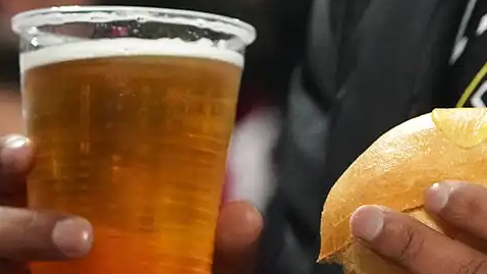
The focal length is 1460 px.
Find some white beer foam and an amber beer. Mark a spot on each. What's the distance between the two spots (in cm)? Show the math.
White beer foam: pixel (128, 51), depth ≈ 56.8 cm
Amber beer: pixel (132, 192), depth ≈ 56.9 cm
Gap in the image plane ≈ 5.5 cm
Depth gap = 56.9 − 56.8 = 0.1 cm
Total distance = √(gap in the image plane² + depth gap²) = √(5.5² + 0.1²) = 5.5 cm
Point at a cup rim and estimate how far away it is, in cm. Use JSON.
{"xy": [130, 14], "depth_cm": 57.8}
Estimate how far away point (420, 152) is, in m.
0.506
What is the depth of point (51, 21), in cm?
57.8
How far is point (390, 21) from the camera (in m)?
0.756
